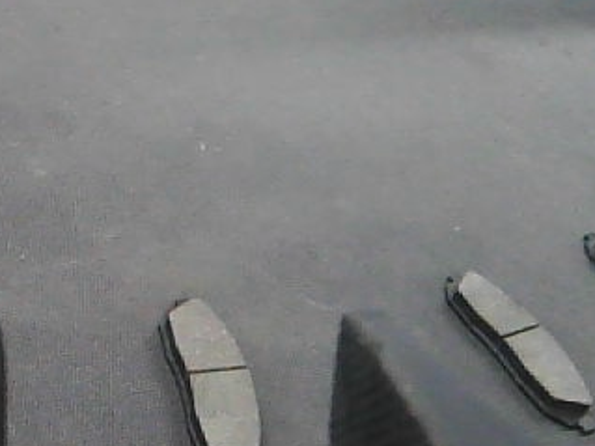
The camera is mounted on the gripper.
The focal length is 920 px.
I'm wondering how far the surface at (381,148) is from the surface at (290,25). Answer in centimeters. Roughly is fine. About 18 cm.
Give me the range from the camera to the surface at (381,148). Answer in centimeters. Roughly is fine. About 69 cm.
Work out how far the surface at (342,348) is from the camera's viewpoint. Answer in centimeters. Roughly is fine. About 12 cm.
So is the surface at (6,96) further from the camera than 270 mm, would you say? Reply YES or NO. YES.
